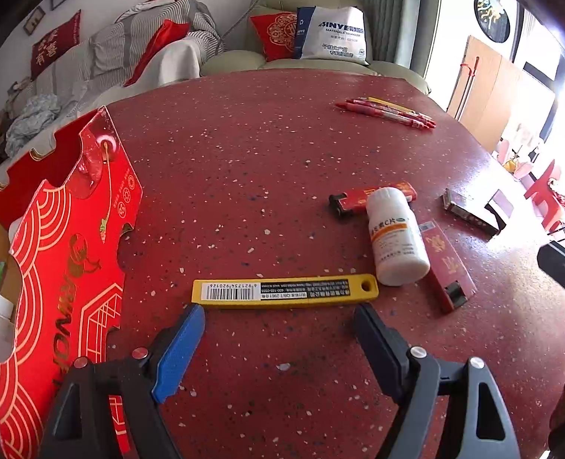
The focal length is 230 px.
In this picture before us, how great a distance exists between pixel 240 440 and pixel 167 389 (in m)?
0.06

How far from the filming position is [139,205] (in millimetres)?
168

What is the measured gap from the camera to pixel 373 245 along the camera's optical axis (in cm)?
12.7

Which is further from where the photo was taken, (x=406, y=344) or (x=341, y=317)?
(x=341, y=317)

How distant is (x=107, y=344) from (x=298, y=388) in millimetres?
119

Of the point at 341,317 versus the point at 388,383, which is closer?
the point at 388,383

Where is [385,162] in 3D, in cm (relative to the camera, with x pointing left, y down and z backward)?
(-10.1, -6.7, -20.4)

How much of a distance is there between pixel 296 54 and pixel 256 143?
0.98 m

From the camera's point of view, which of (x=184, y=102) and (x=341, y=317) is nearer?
(x=341, y=317)

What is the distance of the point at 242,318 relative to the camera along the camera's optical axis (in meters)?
0.12

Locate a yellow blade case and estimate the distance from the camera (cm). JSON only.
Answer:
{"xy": [284, 292], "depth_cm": 11.7}

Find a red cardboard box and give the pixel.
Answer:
(66, 253)

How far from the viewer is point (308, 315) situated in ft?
0.39

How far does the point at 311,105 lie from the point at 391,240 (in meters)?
0.24

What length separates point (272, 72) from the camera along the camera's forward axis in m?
0.40

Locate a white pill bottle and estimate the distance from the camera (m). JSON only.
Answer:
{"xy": [396, 238], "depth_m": 0.114}

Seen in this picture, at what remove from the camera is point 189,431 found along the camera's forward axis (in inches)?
2.99

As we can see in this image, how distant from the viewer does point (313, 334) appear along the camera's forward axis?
112mm

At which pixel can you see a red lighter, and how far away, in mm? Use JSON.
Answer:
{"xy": [356, 200], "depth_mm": 157}

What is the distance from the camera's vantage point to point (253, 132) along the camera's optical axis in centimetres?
23.2

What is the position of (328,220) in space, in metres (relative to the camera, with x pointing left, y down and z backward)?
(-0.032, -0.006, -0.158)

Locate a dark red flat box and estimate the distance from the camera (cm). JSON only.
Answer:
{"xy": [447, 266], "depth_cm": 12.4}
